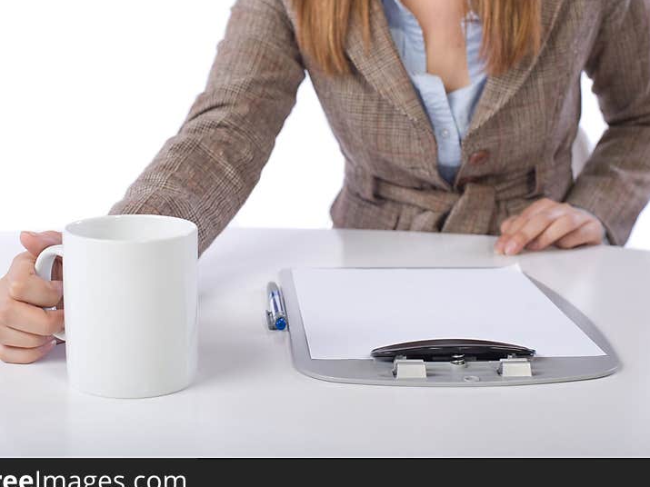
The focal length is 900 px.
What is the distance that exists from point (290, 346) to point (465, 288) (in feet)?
0.72

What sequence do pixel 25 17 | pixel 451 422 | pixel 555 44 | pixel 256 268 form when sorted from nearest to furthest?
pixel 451 422, pixel 256 268, pixel 555 44, pixel 25 17

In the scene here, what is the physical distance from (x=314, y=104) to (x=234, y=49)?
1337mm

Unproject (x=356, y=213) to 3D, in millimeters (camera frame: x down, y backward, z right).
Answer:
(-47, -1391, 49)

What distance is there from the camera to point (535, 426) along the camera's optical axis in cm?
57

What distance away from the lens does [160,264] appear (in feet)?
1.90

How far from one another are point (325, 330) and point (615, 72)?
2.61ft

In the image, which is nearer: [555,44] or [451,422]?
[451,422]

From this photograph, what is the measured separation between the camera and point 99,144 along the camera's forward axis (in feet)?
7.84

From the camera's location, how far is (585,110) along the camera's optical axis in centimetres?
247

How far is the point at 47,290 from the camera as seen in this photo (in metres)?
0.68

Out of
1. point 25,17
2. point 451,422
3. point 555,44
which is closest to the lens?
point 451,422

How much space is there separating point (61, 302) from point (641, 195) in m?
0.89

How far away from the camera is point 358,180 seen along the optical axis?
4.55 feet

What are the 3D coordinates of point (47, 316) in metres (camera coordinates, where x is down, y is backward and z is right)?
(0.05, -0.65, -0.20)

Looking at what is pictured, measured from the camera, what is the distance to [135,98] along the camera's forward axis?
2379mm

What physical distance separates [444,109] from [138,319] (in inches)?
28.6

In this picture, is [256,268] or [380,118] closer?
[256,268]

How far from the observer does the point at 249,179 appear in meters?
1.09

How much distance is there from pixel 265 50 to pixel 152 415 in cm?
70

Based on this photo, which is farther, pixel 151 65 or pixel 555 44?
pixel 151 65

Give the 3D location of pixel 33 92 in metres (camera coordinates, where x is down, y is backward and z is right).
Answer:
(-0.40, -2.32, -0.76)

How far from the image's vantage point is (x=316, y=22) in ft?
3.88
